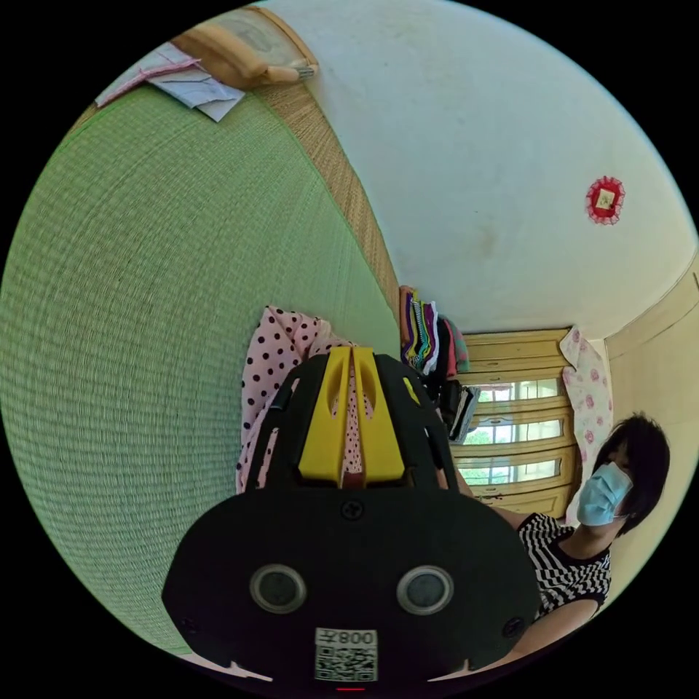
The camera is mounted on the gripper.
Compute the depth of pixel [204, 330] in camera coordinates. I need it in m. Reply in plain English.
The depth of pixel [204, 330] is 0.20 metres.
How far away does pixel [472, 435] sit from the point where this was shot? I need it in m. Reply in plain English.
Pixel [472, 435] sits 2.04 metres from the camera.
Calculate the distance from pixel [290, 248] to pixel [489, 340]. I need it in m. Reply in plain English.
From pixel [290, 248] to pixel [489, 340] it is 2.54 metres.
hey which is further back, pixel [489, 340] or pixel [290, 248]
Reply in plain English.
Seen from the camera, of pixel [489, 340] and pixel [290, 248] the further one is pixel [489, 340].
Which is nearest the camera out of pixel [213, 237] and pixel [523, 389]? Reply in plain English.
Comparing how far pixel [213, 237] and pixel [523, 389] are from the camera, the nearer is pixel [213, 237].
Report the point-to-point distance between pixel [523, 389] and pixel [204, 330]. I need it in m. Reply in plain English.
From pixel [523, 389] to pixel [204, 330] it is 2.81 metres.
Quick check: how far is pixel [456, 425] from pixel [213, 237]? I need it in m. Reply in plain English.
Going straight from pixel [456, 425] to pixel [213, 237] covers 2.07 metres.
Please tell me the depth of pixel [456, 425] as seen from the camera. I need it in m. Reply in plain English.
The z-distance from the camera to pixel [456, 425] is 1.73 metres.
